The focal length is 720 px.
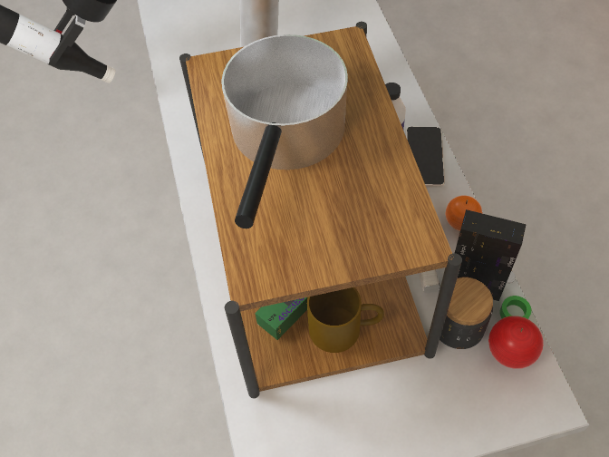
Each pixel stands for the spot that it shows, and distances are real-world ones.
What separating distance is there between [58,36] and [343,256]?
0.716m

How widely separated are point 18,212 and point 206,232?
42.53 inches

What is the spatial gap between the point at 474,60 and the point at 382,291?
1.462 meters

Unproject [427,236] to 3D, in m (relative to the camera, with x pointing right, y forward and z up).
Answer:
(0.159, 0.932, -0.010)

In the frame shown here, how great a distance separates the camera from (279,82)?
3.553ft

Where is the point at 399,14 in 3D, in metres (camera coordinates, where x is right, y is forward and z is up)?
(0.337, 2.561, 0.760)

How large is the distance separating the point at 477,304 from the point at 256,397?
1.215ft

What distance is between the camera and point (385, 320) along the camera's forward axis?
1172 mm

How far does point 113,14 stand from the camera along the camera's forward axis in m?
2.618

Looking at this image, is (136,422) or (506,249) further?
(136,422)

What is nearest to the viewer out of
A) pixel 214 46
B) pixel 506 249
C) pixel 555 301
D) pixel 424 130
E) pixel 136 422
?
pixel 506 249

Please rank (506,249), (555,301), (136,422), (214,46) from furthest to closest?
(555,301) > (136,422) > (214,46) > (506,249)

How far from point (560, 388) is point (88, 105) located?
5.908 feet

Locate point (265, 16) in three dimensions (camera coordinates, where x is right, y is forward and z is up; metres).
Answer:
(-0.063, 1.168, 0.344)

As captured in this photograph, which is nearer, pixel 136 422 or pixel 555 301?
pixel 136 422

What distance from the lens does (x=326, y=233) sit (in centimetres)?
94.0

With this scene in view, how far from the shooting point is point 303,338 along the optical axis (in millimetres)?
1159

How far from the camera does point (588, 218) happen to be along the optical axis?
2055 mm

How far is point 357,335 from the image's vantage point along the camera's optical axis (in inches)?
44.87

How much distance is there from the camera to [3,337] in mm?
1913

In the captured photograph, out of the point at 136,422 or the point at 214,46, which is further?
the point at 136,422

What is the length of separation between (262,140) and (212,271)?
16.17 inches

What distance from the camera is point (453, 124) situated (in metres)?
2.268
